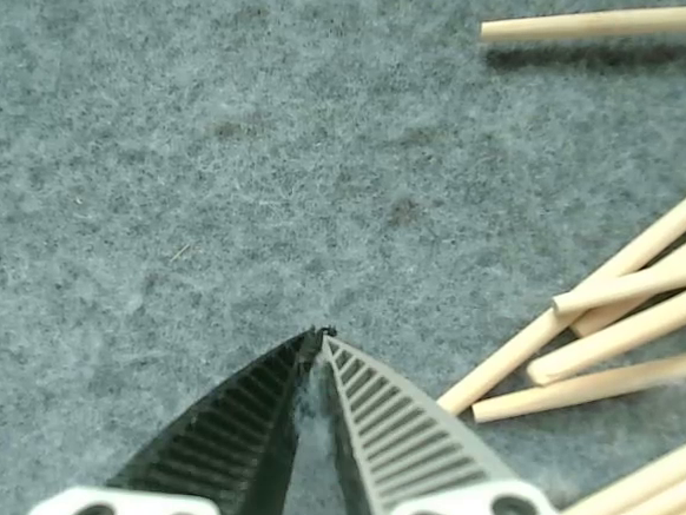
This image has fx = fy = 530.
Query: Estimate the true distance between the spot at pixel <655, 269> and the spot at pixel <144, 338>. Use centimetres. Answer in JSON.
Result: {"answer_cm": 12.1}
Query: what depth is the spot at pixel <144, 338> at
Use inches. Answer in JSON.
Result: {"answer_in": 5.3}
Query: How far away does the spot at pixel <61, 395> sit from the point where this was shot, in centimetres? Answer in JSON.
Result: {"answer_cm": 13.6}
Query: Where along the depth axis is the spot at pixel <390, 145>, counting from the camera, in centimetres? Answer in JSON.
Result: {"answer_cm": 13.4}
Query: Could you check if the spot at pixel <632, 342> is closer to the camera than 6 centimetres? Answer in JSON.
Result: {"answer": false}
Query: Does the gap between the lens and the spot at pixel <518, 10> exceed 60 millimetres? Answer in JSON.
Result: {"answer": true}
